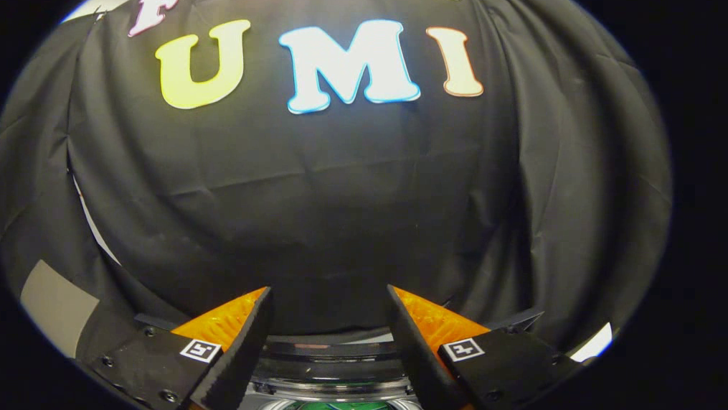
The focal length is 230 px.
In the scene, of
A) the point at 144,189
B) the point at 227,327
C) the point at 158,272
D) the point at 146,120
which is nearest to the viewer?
the point at 227,327

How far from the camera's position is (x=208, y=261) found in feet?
2.133

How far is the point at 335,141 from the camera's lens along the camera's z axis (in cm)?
58.0

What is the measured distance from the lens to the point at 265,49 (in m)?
0.443

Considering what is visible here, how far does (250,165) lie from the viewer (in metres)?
0.562

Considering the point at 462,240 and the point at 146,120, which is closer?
the point at 146,120

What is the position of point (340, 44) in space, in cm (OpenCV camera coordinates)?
(-4.6, -48.8, 47.0)

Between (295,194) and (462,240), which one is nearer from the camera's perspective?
(295,194)

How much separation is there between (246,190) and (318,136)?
264 mm

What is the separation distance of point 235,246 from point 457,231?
30.38 inches

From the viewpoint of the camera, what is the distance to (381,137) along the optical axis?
59.7 cm

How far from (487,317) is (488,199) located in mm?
609

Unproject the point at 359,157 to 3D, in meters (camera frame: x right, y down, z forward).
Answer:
(-0.010, -0.145, 0.608)

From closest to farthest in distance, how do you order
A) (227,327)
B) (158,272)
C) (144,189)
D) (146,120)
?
(227,327) → (146,120) → (144,189) → (158,272)

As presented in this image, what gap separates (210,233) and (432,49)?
954 millimetres

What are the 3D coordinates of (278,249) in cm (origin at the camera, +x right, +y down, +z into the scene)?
(-26.2, 16.3, 67.6)

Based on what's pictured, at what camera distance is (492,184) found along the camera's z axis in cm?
74.0

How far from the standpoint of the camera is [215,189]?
22.16 inches

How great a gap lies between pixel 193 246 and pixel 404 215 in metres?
0.720

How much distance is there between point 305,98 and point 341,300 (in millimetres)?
798

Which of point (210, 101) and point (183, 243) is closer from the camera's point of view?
point (210, 101)

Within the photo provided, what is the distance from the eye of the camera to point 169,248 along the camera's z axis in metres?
0.590

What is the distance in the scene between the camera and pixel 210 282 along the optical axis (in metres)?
0.684
